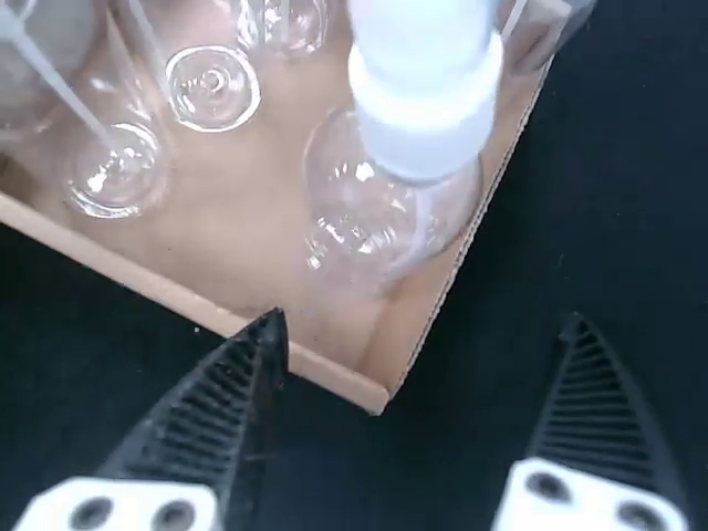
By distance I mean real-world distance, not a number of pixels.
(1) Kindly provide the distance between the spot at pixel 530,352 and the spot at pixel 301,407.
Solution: The distance is about 0.089 meters.
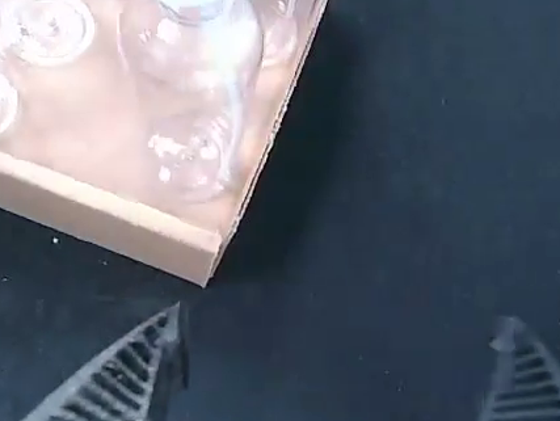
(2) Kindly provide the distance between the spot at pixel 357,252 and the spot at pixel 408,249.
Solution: The distance is about 0.021 meters.
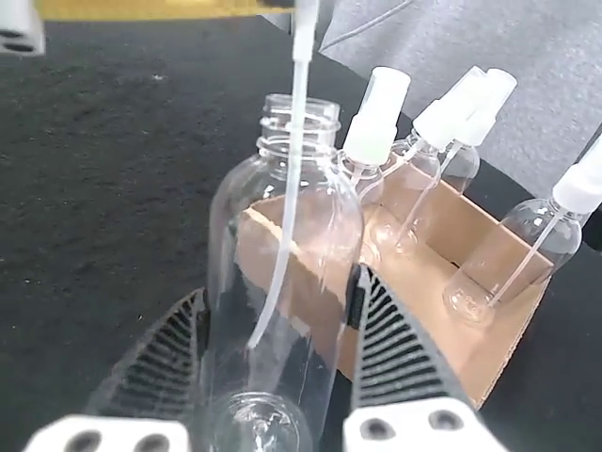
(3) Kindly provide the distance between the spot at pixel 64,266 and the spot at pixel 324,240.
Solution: The distance is about 0.184 meters.
